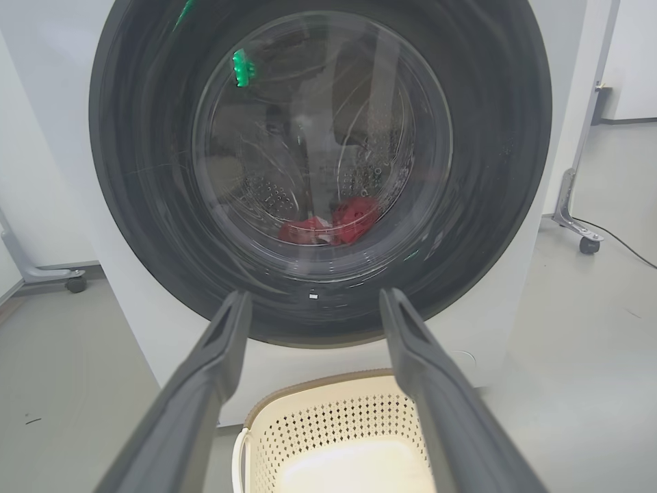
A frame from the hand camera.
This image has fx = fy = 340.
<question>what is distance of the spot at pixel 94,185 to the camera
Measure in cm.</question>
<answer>The camera is 33.3 centimetres from the spot at pixel 94,185.</answer>
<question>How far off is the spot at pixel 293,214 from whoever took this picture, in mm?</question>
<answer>About 467 millimetres.</answer>
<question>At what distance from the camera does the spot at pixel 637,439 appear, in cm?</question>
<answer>Estimated at 52.4 centimetres.</answer>
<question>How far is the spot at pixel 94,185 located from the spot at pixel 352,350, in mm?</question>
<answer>Just about 390 millimetres.</answer>
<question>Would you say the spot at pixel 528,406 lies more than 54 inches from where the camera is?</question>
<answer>no</answer>
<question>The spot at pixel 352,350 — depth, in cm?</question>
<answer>It's about 49.5 centimetres away.</answer>
